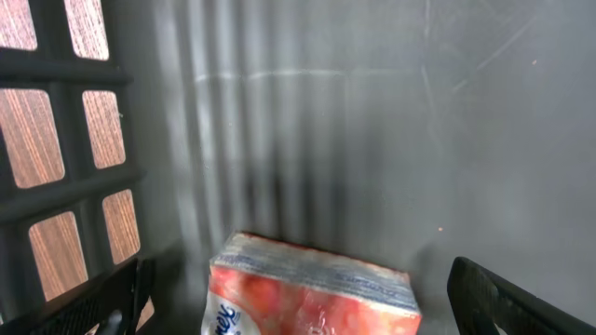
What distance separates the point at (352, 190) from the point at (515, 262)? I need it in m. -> 0.072m
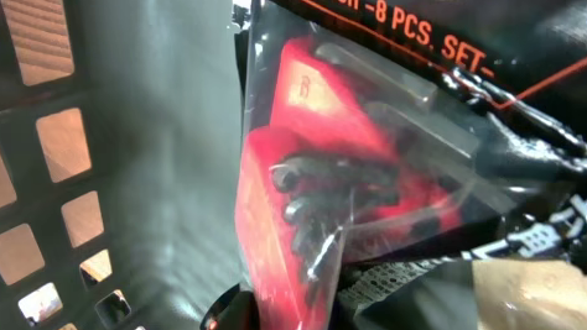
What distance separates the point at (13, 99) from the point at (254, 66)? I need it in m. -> 0.060m
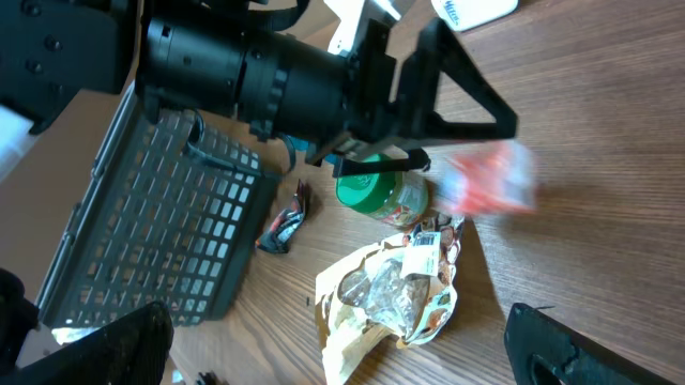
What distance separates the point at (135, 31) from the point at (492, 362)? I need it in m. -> 0.332m
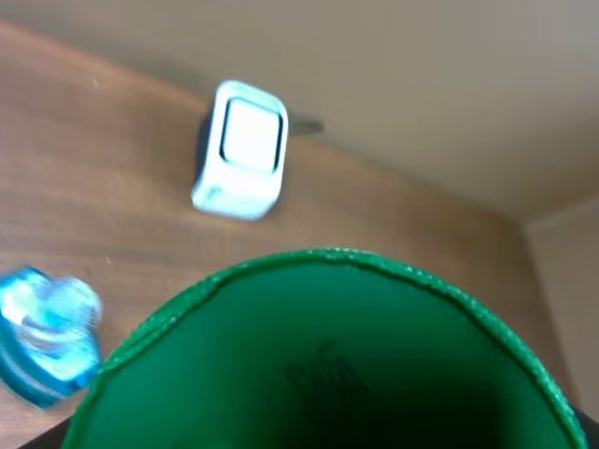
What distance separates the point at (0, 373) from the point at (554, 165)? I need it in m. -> 0.836m
